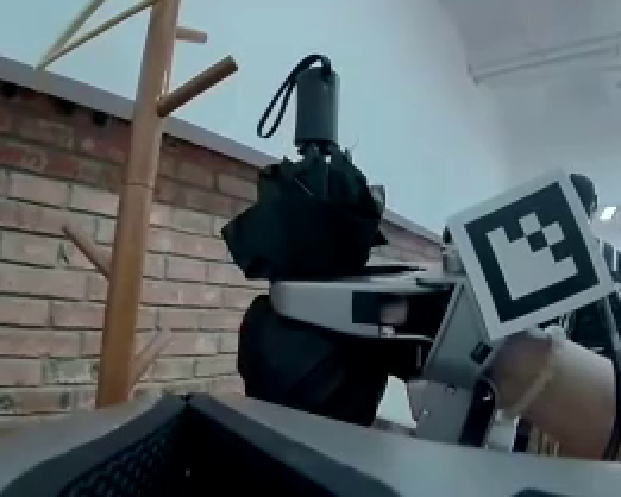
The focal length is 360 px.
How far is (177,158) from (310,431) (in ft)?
2.546

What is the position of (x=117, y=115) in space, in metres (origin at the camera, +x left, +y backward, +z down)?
(0.346, -0.575, -0.255)

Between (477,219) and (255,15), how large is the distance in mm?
820

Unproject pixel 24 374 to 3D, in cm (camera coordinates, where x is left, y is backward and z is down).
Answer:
(48.9, -48.7, 24.4)

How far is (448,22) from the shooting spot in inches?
98.43

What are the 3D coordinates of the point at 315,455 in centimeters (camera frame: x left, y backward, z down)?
(-0.3, -7.8, 4.6)

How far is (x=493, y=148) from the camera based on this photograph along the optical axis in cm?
331.9

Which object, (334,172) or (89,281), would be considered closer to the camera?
(334,172)

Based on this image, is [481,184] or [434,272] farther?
[481,184]

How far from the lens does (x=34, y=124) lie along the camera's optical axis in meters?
0.491

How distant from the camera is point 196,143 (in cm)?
80.6

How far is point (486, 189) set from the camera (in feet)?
9.618

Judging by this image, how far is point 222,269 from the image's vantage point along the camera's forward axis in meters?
0.877

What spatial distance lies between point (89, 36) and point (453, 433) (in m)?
0.508

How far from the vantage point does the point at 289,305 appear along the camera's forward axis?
242 mm

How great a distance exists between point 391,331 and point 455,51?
2930 mm

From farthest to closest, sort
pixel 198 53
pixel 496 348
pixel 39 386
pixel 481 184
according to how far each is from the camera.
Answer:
pixel 481 184 → pixel 198 53 → pixel 39 386 → pixel 496 348

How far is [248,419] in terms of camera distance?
0.091 metres

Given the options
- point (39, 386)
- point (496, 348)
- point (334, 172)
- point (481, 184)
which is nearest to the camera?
point (496, 348)

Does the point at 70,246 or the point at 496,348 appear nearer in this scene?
the point at 496,348

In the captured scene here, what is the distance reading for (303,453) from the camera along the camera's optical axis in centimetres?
7.9

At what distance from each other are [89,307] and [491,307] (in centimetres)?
65.6

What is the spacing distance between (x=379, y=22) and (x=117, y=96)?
4.202 feet
